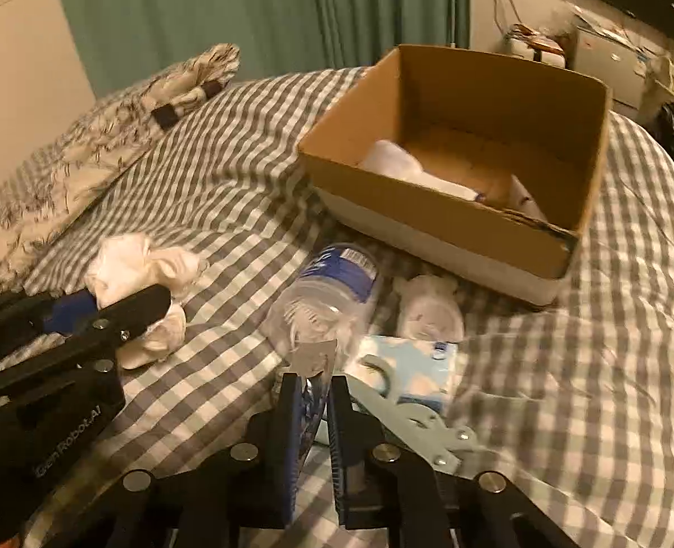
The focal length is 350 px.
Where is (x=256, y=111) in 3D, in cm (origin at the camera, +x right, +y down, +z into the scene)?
(-9.6, -20.2, 38.8)

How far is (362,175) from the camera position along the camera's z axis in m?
0.236

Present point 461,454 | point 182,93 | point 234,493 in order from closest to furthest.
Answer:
point 234,493
point 461,454
point 182,93

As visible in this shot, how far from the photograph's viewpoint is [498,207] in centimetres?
29.7

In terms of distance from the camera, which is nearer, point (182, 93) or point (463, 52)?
point (463, 52)

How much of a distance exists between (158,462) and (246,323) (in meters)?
0.113

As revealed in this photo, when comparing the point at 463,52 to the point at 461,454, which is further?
the point at 463,52

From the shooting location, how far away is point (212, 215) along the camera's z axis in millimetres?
307

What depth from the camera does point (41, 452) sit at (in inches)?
2.36

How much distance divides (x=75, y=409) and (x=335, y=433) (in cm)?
7.9

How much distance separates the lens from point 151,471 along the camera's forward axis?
13.5 cm

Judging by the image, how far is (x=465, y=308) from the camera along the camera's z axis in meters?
0.271

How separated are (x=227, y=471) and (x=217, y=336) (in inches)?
6.04

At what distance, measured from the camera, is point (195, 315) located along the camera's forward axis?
0.718ft

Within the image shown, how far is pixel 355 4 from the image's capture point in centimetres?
166.8

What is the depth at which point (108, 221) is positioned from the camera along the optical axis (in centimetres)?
39.9

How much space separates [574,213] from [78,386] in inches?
14.20

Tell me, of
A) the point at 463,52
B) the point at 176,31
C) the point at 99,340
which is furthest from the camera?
the point at 176,31

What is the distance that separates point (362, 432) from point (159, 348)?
0.122 metres

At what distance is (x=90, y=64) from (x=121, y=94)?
1.355 feet

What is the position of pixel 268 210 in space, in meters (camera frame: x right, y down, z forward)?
(-0.064, -0.061, 0.321)

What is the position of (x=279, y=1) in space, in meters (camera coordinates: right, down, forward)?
(-0.270, -1.442, 1.392)

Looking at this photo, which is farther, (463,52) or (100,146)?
(100,146)
